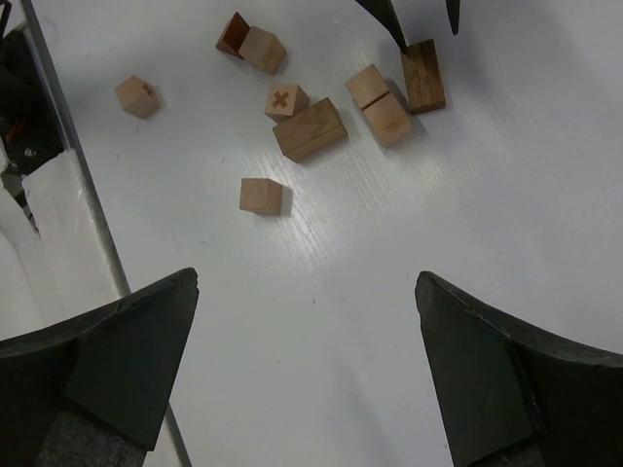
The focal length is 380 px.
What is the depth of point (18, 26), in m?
0.52
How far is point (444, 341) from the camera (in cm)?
11.5
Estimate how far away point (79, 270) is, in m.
0.45
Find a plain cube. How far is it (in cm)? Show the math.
Location: (260, 194)
Edge pixels: (240, 196), (281, 196)
Span in pixels = 281 - 240 = 41 px
True span ≈ 3.9 cm
Distance = focal length × true span / span in pixels = 380 × 3.9 / 41 = 36.1 cm
